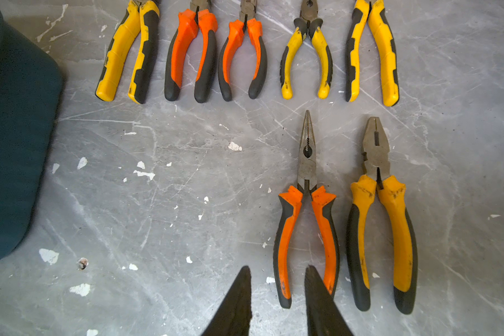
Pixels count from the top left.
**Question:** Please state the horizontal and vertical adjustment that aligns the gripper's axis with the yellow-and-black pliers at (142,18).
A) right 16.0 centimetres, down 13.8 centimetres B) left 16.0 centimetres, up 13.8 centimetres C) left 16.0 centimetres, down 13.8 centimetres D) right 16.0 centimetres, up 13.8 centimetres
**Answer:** B

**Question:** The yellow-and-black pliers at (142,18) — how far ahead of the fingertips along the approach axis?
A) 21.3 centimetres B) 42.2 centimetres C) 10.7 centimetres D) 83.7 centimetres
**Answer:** A

